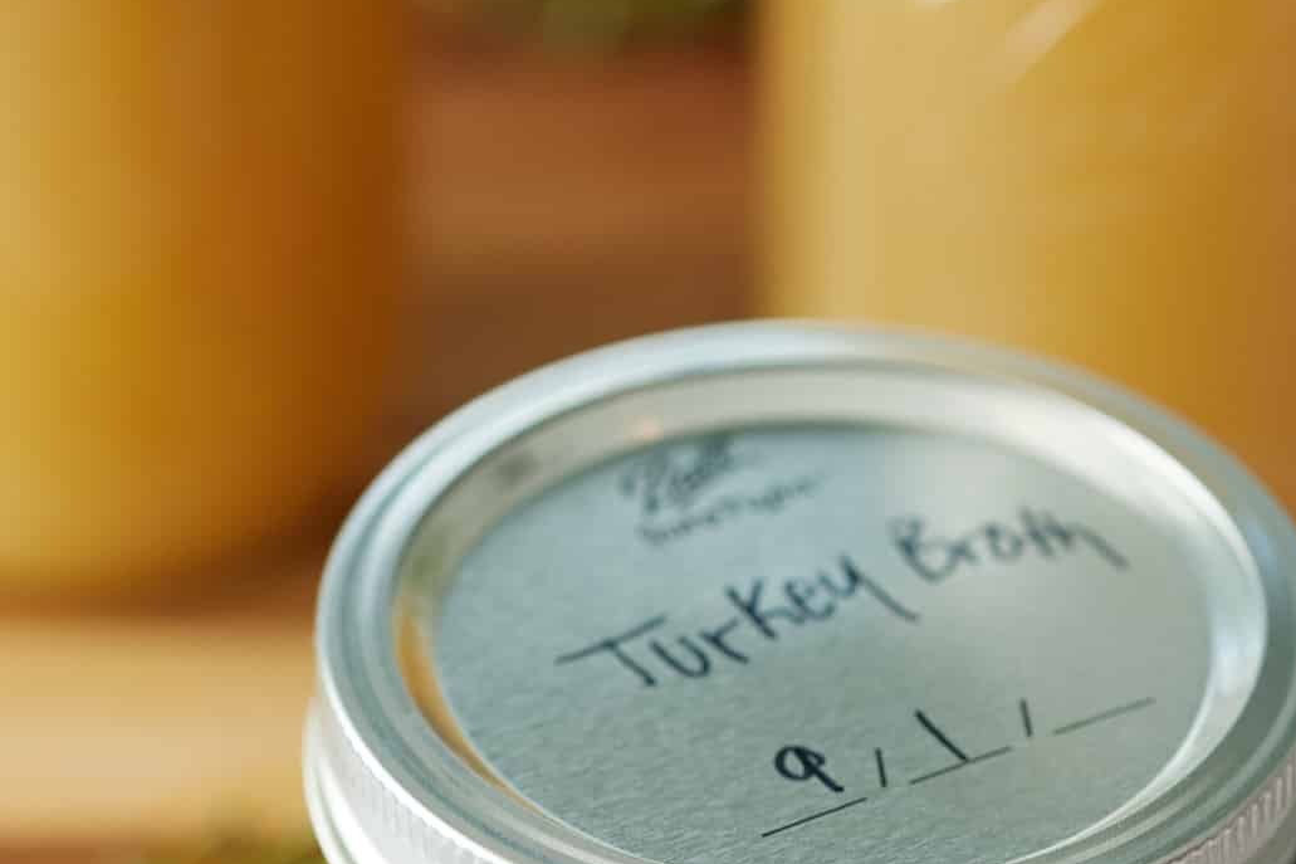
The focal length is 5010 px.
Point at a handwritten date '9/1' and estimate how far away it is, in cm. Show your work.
Pixel: (888, 775)
Edges: (764, 829), (1154, 703)
Size in pixels = sqrt((1154 - 764)^2 + (829 - 703)^2) = 410 px
Actual size ≈ 3.7 cm
Depth = focal length * actual size / size in pixels = 5010 * 3.7 / 410 = 45.2 cm
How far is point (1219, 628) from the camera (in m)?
0.47
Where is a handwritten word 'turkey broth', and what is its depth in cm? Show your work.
Pixel: (837, 592)
Edges: (557, 664), (1095, 528)
Size in pixels = sqrt((1095 - 557)^2 + (664 - 528)^2) = 555 px
Actual size ≈ 5.2 cm
Depth = focal length * actual size / size in pixels = 5010 * 5.2 / 555 = 46.9 cm
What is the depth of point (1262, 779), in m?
0.44
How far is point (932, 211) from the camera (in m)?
0.56
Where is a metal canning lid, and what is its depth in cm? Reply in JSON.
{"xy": [815, 706], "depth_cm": 45.9}
